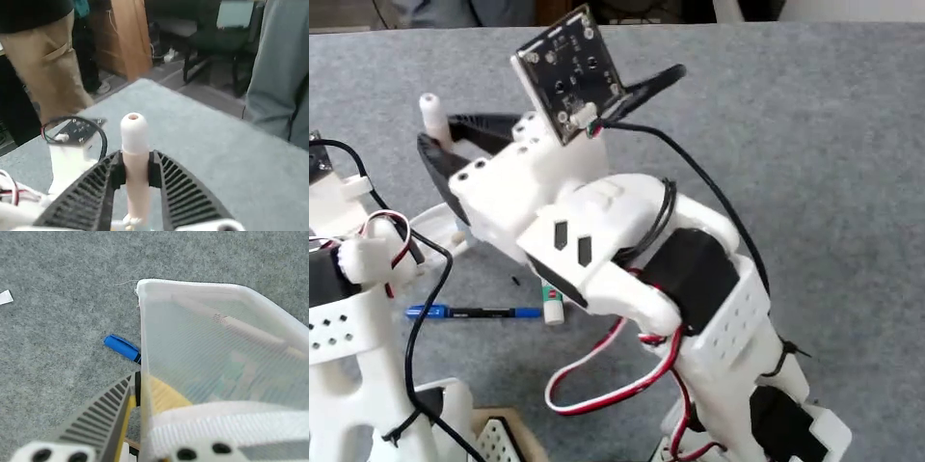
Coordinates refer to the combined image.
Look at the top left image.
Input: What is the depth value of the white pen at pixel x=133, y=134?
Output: Around 0.112 m.
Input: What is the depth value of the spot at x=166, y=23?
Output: Around 2.096 m.
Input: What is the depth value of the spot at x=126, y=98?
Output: Around 0.686 m.
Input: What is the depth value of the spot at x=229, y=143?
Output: Around 0.514 m.
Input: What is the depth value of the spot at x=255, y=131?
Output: Around 0.531 m.
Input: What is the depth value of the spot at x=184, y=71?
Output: Around 1.731 m.
